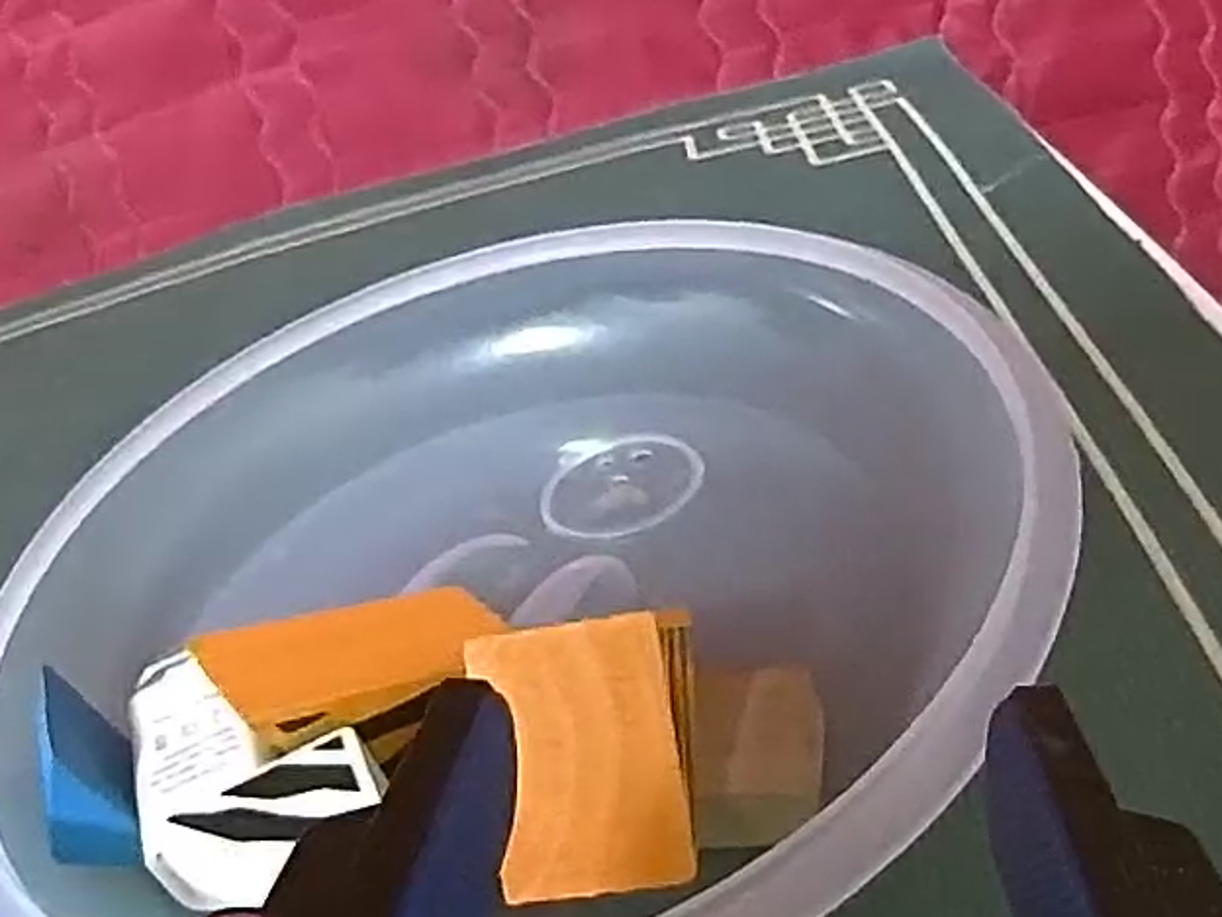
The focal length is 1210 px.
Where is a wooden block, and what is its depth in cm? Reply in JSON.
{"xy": [602, 823], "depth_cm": 16.2}
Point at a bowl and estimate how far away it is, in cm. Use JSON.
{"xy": [776, 434], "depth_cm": 27.0}
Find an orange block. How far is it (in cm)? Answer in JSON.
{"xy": [351, 663], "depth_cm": 19.7}
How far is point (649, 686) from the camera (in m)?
0.165
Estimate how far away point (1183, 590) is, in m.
0.210
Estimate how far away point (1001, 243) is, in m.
0.333
